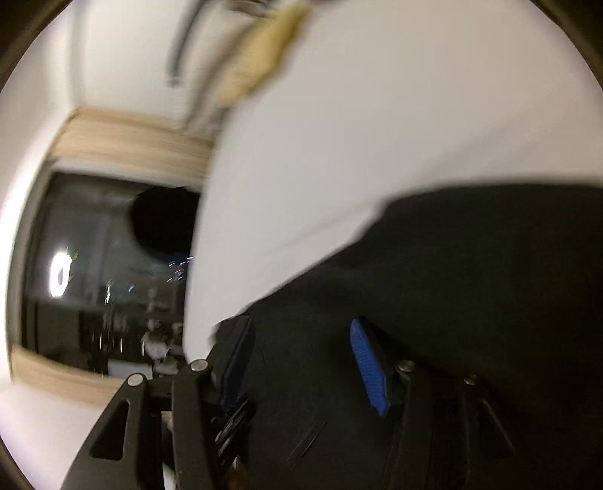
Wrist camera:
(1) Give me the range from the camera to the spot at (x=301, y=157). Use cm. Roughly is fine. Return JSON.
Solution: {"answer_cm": 26}
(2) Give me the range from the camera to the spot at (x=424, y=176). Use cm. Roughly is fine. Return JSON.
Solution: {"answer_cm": 12}
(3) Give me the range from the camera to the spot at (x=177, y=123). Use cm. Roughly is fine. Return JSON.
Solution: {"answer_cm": 118}
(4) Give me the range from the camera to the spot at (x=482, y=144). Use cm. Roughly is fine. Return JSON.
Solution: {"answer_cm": 9}
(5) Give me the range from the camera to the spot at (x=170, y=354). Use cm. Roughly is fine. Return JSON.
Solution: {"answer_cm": 234}
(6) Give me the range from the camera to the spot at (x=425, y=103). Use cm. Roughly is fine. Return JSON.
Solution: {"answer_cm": 12}
